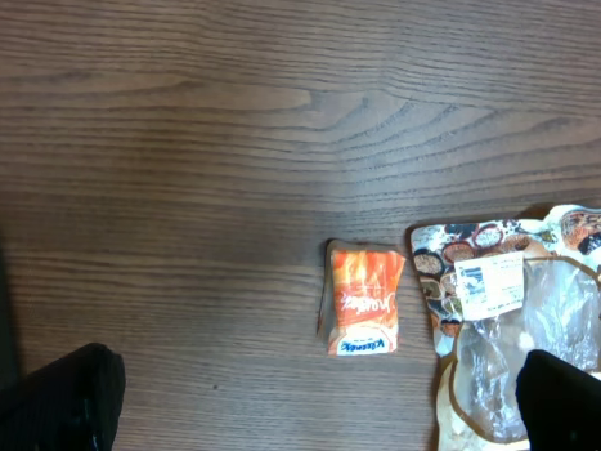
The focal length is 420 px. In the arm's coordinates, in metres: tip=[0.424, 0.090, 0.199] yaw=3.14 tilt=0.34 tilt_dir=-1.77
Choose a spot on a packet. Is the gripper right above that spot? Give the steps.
Packet: at (364, 266)
Where the gripper would land: (295, 232)
Error right in the image: about 0.045 m
Error up in the image: about -0.018 m
Image right, in the arm's axes = (cos(yaw), sin(yaw)) = (cos(3.14), sin(3.14)) = (-1.000, 0.002)
Image up, in the arm's axes = (-sin(yaw), cos(yaw)) = (-0.002, -1.000)
Move = error right * image right + error up * image up = 0.045 * (-1.000, 0.002) + (-0.018) * (-0.002, -1.000) = (-0.045, 0.018) m
New position = tip + move = (0.424, 0.090) + (-0.045, 0.018) = (0.379, 0.108) m
Length of the move = sqrt((-0.045)^2 + 0.018^2) = 0.048 m
Lined up (within 0.02 m)? 0.048 >= 0.02, so no
